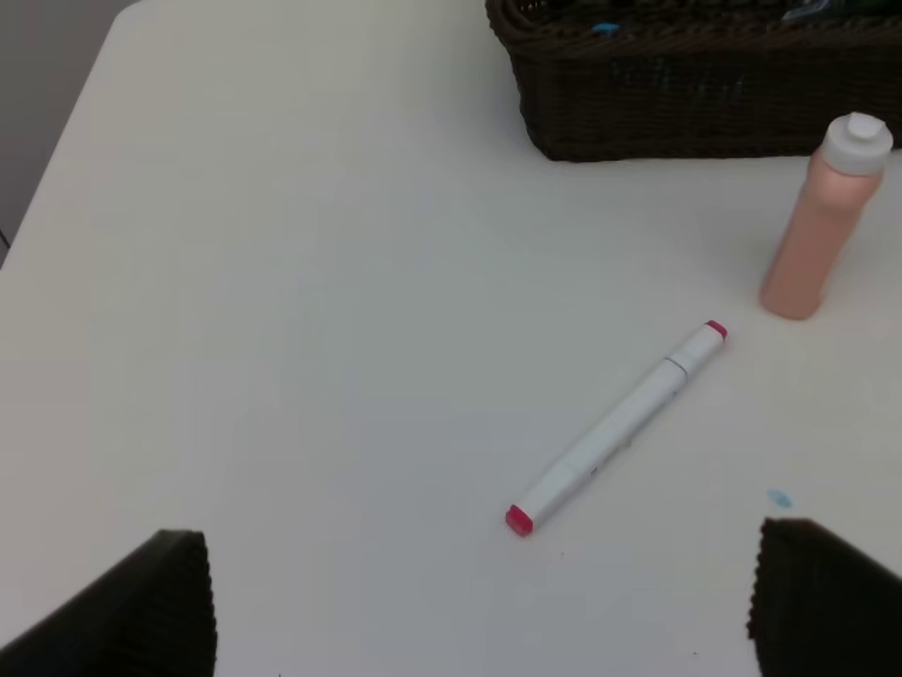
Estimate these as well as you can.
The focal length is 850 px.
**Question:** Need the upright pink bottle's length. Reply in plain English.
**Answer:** It's 113 mm long.

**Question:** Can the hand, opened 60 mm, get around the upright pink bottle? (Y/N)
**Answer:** Y

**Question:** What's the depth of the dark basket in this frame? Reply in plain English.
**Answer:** Maybe 487 mm.

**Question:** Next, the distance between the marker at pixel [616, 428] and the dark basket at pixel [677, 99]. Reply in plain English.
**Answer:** It's about 197 mm.

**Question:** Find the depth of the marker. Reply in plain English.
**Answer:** Maybe 420 mm.

